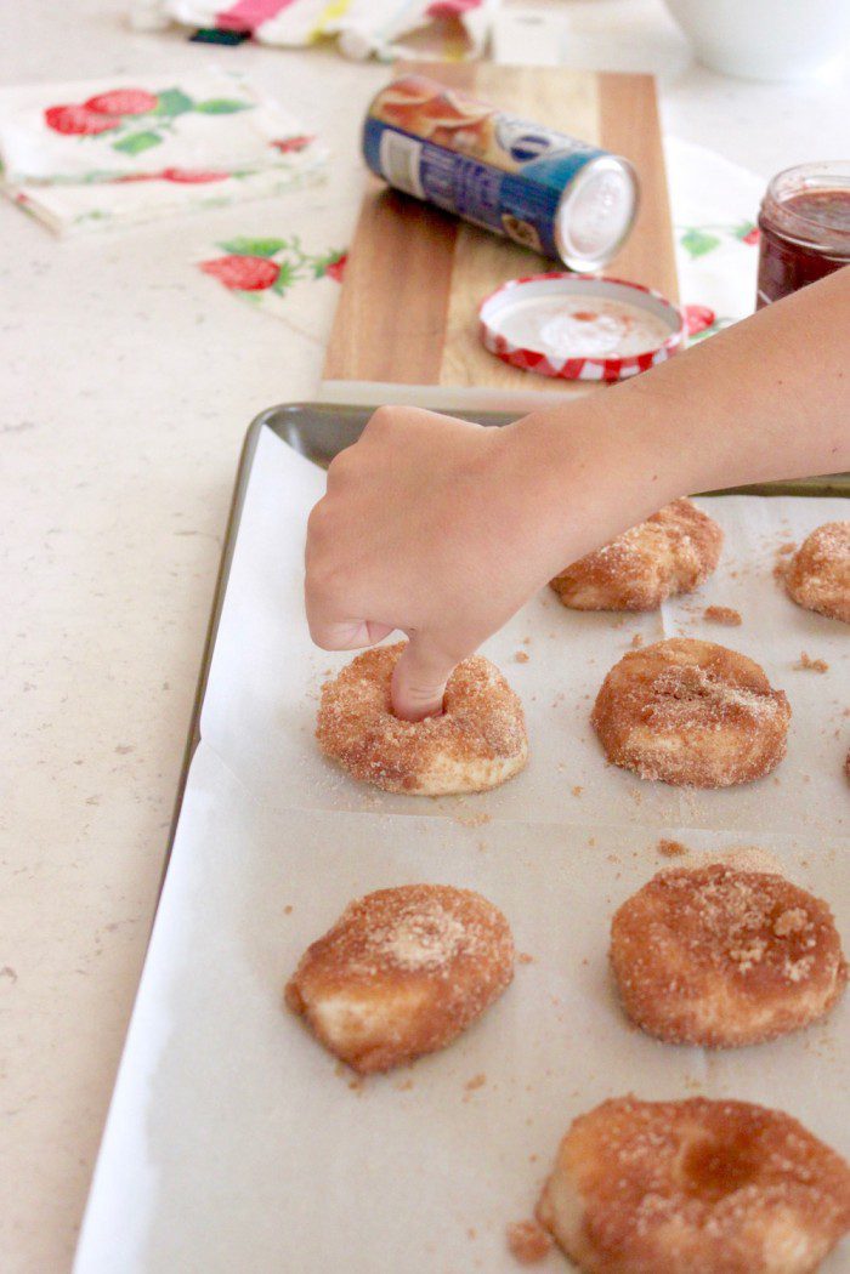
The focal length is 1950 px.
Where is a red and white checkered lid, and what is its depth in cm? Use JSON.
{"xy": [581, 325], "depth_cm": 89.9}
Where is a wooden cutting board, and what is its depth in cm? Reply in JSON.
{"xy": [469, 261], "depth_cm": 96.1}
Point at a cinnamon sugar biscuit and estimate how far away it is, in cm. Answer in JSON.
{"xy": [403, 973], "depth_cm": 63.6}
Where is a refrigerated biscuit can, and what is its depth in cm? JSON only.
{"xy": [500, 172], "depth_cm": 92.9}
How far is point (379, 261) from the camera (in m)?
0.964
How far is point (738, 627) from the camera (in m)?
0.776
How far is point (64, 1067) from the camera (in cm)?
62.8
